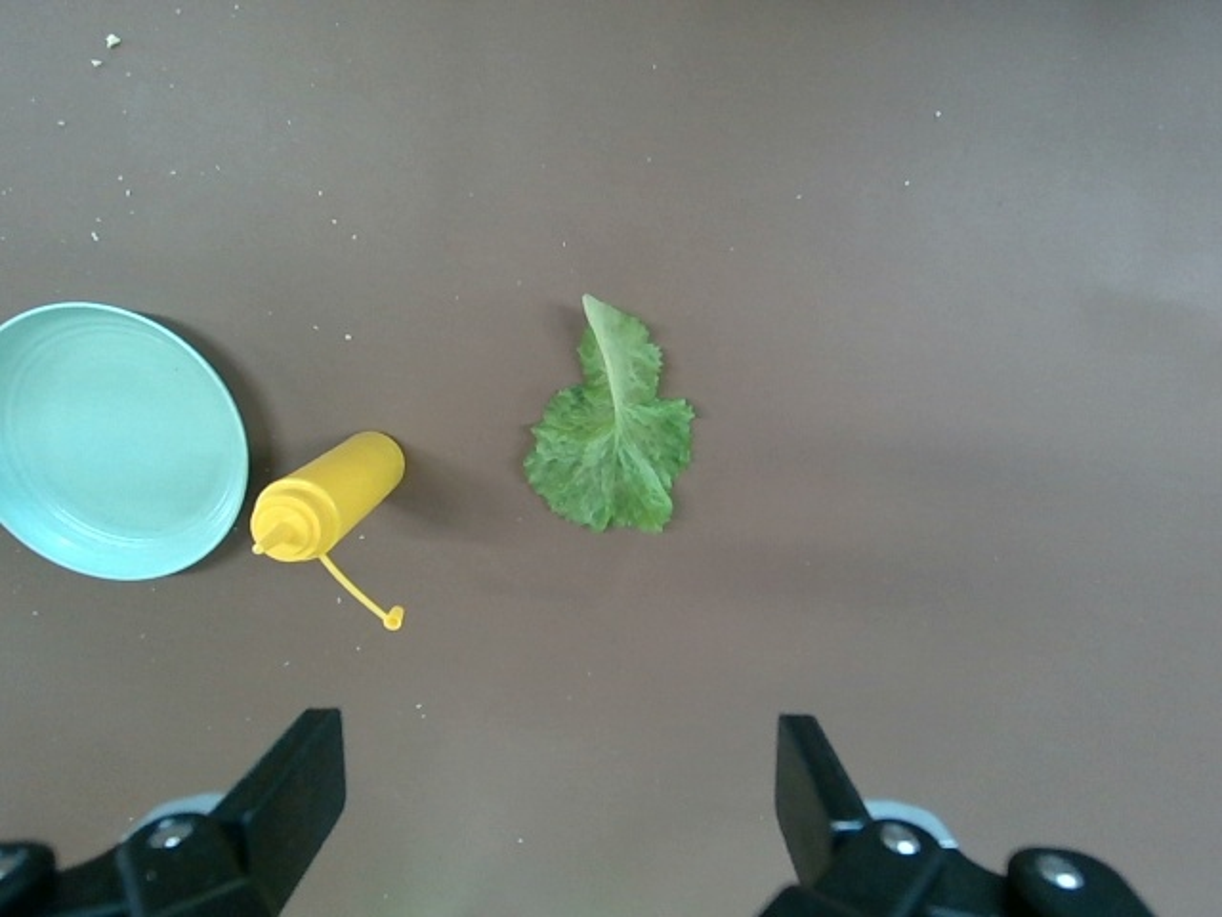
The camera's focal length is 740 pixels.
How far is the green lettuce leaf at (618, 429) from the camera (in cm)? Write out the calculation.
Real size ≈ 14.1 cm
Opposite edges: (582, 525), (651, 343)
Size in the image = √((651 - 582)² + (525 - 343)²) = 195 px
Depth = focal length · real size / size in the image = 740 · 14.1 / 195 = 53.5 cm
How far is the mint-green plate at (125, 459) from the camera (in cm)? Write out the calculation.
Real size ≈ 19.7 cm
Opposite edges: (124, 310), (124, 579)
Size in the image = 579 - 310 = 269 px
Depth = focal length · real size / size in the image = 740 · 19.7 / 269 = 54.2 cm
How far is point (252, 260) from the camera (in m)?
0.50
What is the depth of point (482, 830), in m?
0.62
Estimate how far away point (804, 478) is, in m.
0.54
